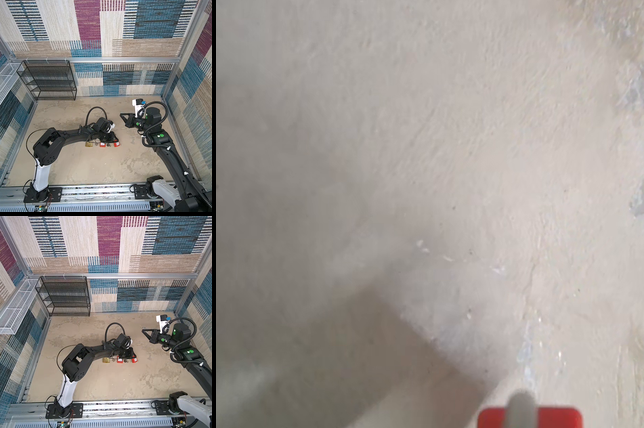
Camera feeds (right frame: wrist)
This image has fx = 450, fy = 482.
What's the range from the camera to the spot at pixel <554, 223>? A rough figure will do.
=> 14 cm
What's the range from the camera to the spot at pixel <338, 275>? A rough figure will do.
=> 11 cm
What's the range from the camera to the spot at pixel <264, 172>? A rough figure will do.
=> 10 cm
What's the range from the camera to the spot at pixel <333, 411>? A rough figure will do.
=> 11 cm
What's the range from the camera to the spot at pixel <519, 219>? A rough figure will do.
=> 13 cm
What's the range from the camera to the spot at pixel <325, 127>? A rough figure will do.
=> 10 cm
